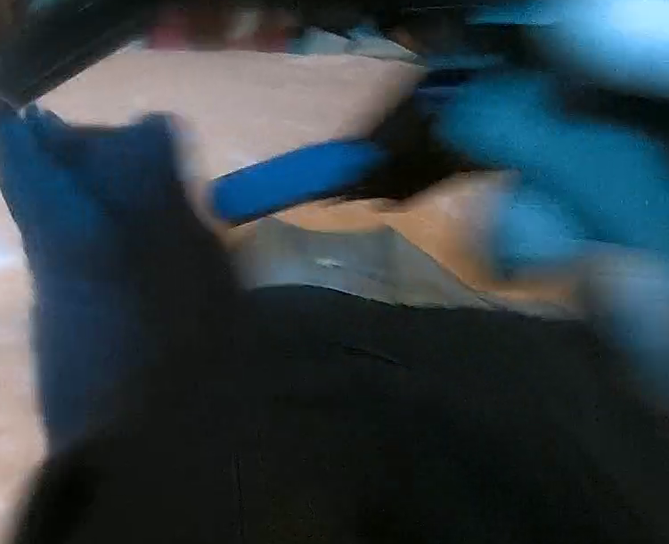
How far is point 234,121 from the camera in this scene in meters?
0.620

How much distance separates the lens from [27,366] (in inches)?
8.71

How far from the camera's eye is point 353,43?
137.7 cm

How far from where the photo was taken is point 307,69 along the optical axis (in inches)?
39.49

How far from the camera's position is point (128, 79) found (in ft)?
2.466

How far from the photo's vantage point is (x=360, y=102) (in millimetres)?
820

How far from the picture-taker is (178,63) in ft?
2.951

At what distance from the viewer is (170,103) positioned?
0.655 m

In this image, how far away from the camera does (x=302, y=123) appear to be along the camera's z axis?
65.9cm
